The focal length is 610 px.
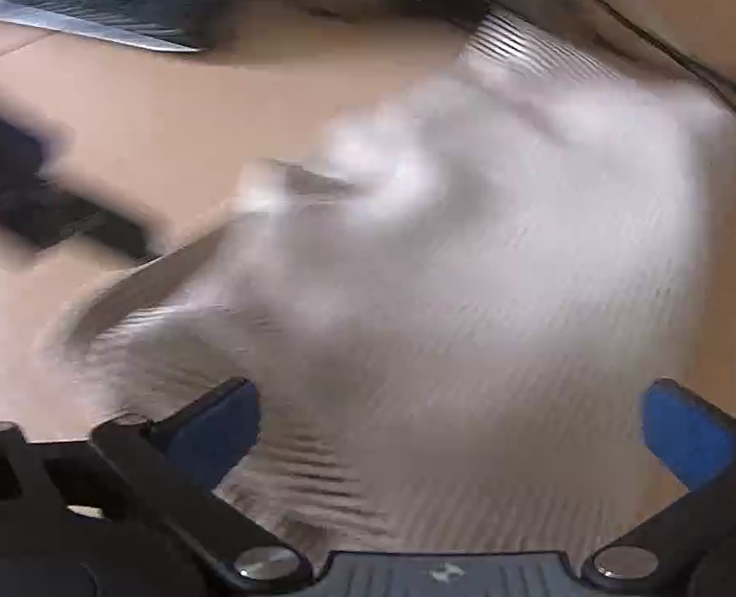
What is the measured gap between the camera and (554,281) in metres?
0.221

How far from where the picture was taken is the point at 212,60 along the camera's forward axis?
0.414 m

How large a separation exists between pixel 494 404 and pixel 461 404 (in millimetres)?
10

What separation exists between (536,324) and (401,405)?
5.9 centimetres

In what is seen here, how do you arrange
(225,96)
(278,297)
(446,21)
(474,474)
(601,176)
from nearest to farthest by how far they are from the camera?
(474,474) → (278,297) → (601,176) → (225,96) → (446,21)

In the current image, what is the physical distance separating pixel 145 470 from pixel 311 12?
19.11 inches

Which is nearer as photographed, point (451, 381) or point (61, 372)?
point (451, 381)

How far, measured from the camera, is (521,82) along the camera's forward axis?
31.8 centimetres

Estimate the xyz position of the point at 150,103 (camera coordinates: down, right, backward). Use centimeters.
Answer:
(-12.5, -14.6, -37.1)

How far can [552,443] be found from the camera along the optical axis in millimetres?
174

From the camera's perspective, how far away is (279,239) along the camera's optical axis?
24.0 centimetres

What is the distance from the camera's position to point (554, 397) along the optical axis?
0.609ft

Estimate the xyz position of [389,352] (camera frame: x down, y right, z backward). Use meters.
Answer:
(0.017, 0.007, -0.197)

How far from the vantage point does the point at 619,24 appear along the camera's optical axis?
1.428ft

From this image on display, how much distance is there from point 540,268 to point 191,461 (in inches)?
6.26

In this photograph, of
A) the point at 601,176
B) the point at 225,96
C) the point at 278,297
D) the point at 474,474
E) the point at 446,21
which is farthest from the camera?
the point at 446,21

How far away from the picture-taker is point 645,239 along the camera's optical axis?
0.235 metres

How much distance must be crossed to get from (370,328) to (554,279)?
0.073 m

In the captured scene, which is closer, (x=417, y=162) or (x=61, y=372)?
(x=61, y=372)

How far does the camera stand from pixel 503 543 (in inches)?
5.90

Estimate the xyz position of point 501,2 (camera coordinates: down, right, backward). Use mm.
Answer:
(-246, 107, -457)

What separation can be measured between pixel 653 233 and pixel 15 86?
1.460 feet
